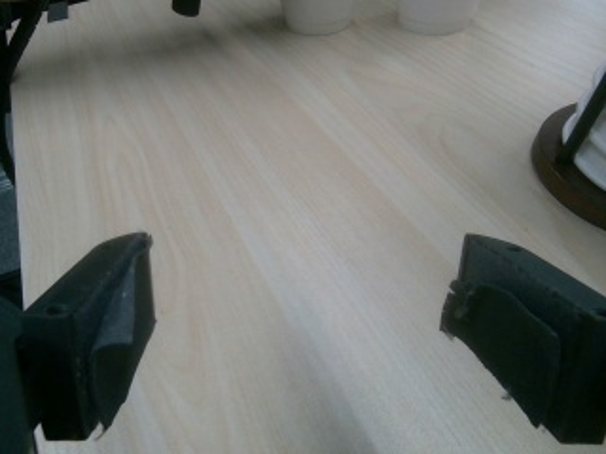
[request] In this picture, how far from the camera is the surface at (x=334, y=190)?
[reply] 23 cm
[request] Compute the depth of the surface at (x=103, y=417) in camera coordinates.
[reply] 7 cm
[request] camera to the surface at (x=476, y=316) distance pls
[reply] 10 cm
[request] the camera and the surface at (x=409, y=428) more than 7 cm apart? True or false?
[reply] true
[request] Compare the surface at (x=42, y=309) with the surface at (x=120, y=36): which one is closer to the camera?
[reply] the surface at (x=42, y=309)
